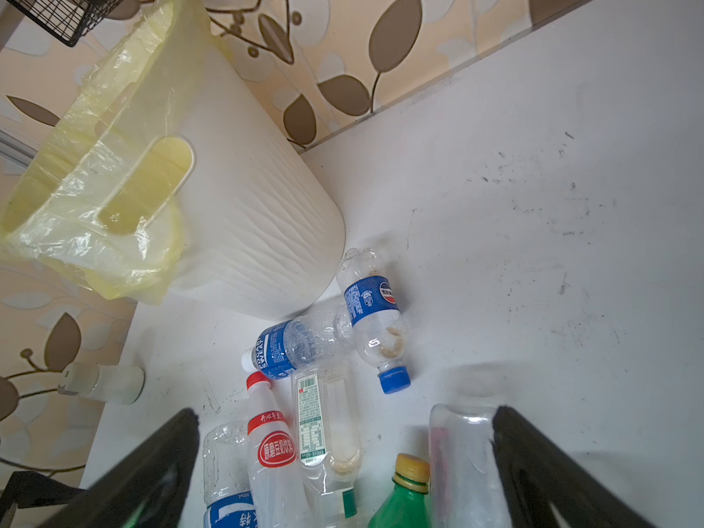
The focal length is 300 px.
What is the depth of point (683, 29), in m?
0.329
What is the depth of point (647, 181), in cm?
29.0
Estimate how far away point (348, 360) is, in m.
0.368
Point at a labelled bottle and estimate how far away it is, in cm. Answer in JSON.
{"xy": [308, 338], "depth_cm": 34.4}
